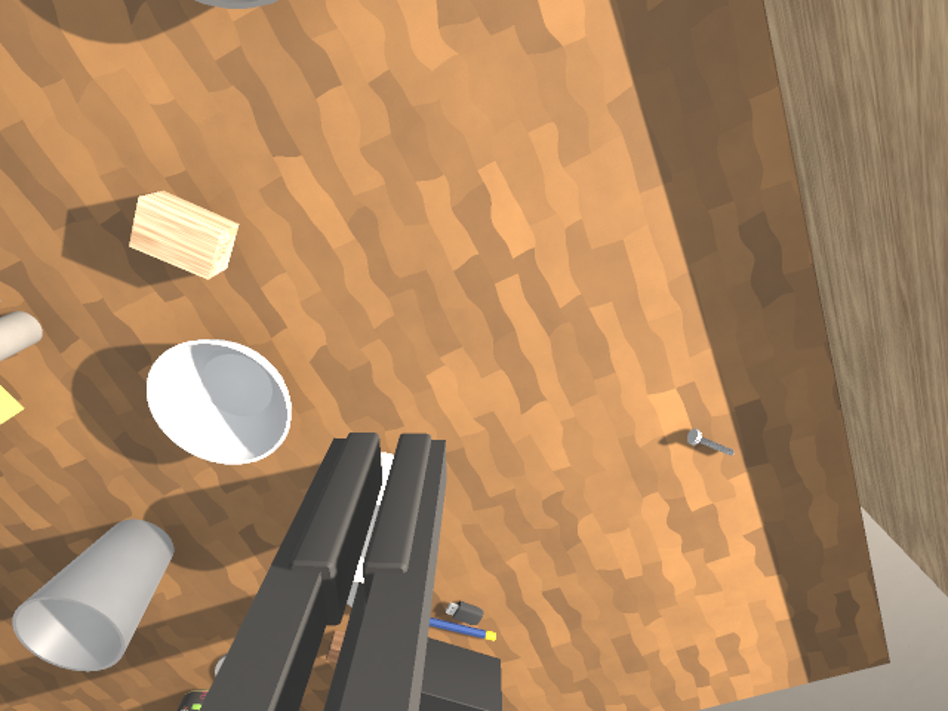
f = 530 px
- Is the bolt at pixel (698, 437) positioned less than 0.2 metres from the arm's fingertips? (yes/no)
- No
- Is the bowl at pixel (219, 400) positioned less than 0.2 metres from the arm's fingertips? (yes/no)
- No
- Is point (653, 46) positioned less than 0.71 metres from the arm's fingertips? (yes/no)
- Yes
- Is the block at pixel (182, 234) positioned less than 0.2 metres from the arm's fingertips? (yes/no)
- No
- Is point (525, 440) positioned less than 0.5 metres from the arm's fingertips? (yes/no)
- Yes
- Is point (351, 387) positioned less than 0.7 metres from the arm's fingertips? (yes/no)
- Yes
